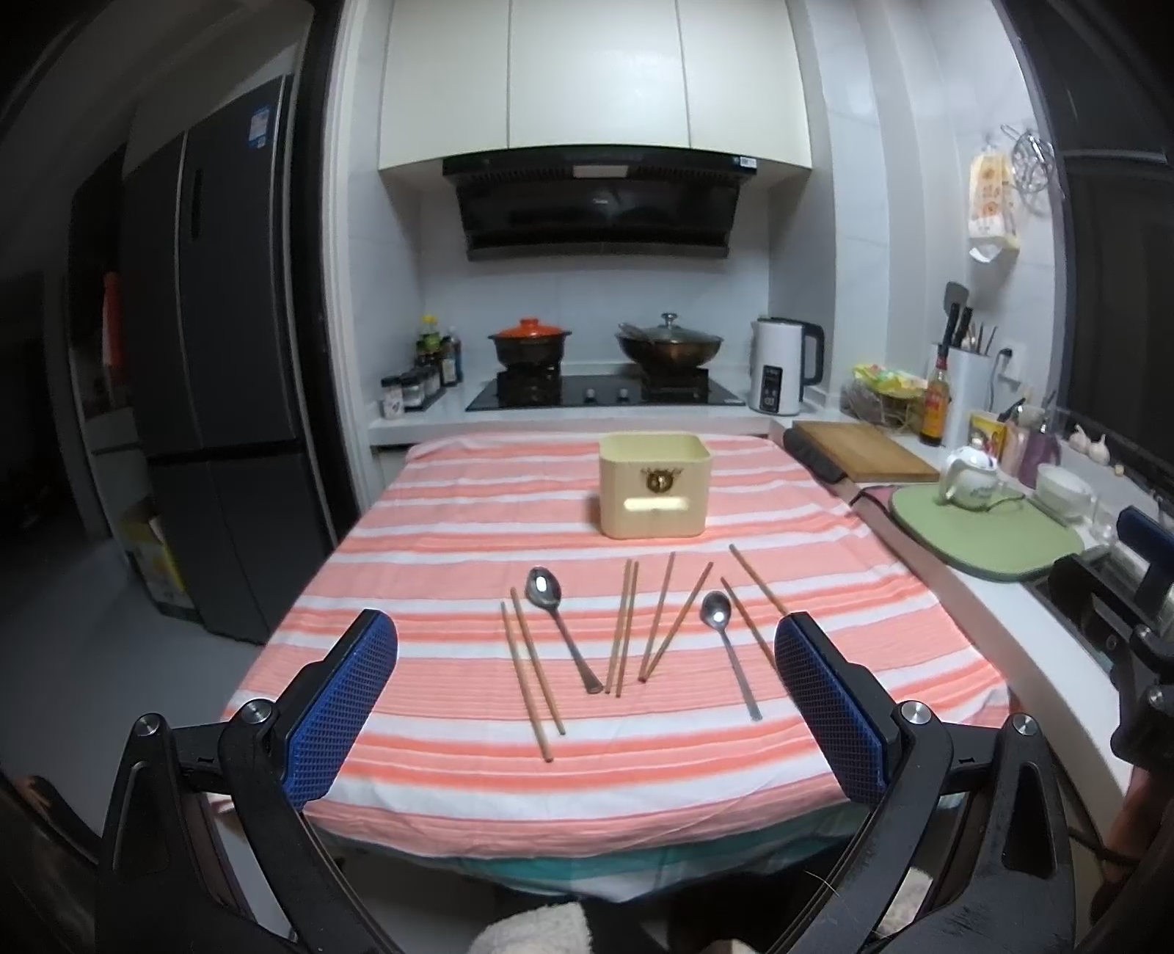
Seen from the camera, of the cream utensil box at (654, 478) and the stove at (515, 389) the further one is the stove.
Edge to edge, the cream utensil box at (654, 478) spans sixteen centimetres.
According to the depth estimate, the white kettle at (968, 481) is fifty-two centimetres from the camera.
